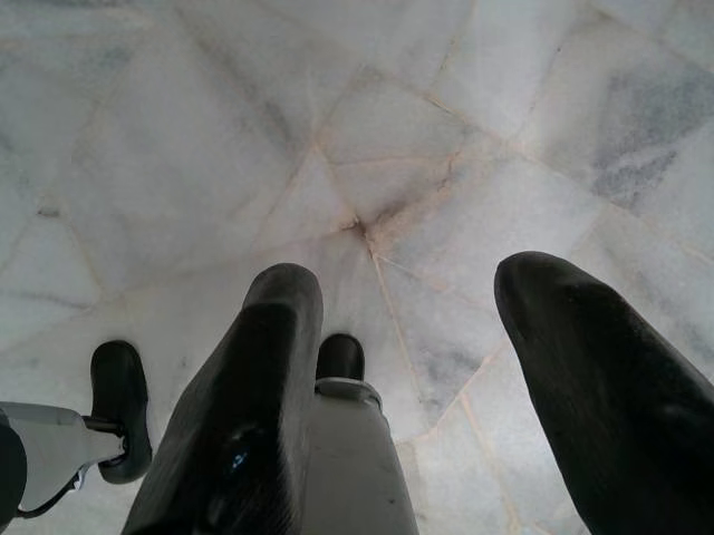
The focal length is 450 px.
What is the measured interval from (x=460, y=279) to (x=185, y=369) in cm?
41.3

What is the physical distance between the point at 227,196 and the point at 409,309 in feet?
1.019

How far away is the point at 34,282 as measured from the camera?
65.0 cm

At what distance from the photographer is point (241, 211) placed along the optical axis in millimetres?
652

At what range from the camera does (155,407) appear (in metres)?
0.642

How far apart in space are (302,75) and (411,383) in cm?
47.6

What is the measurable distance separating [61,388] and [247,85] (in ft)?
1.688

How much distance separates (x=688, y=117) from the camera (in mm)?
662

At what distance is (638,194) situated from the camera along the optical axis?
2.152 feet

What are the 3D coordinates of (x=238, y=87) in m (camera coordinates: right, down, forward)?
(-0.176, -0.264, 0.661)

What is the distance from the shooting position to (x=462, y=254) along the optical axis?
25.45 inches

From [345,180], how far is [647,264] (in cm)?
45.7

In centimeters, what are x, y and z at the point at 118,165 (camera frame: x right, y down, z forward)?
(-35.0, -14.8, 65.6)

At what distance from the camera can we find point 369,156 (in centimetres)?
65.4

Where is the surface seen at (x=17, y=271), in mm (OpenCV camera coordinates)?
(-494, 7, 651)

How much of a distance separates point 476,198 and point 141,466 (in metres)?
0.593

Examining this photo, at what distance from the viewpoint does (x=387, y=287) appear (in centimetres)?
64.5

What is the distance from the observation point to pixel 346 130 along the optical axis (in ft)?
2.153
